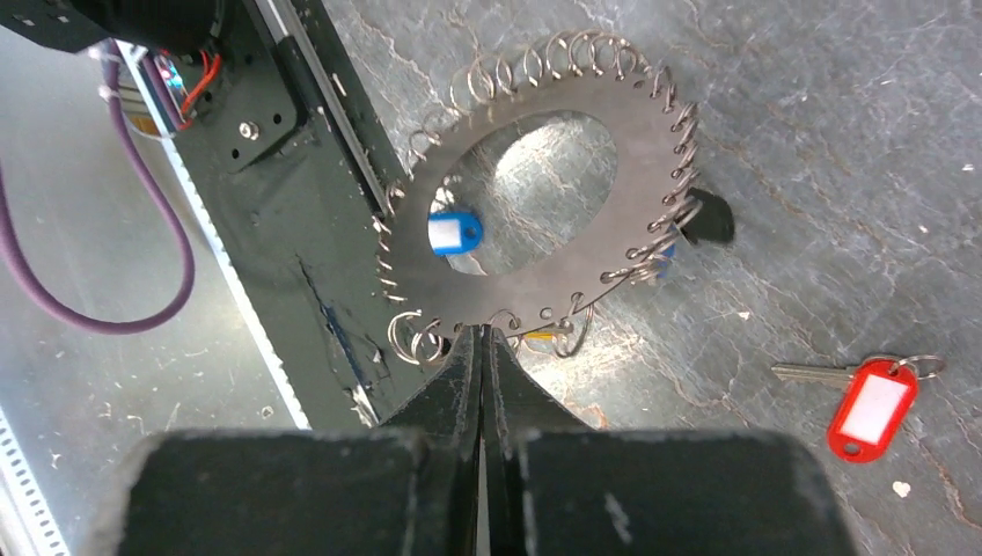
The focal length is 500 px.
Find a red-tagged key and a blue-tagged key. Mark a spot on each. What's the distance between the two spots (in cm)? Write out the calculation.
Red-tagged key: pixel (869, 399), depth: about 21.1 cm
Blue-tagged key: pixel (455, 231), depth: about 25.7 cm
Gap in the image plane: about 19.5 cm
Depth gap = 25.7 - 21.1 = 4.6 cm
Straight-line distance = sqrt(gap in the image plane^2 + depth gap^2) = sqrt(19.5^2 + 4.6^2) = 20.0 cm
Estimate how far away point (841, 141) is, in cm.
20.3
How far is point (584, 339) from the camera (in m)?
0.257
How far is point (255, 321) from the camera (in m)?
0.334
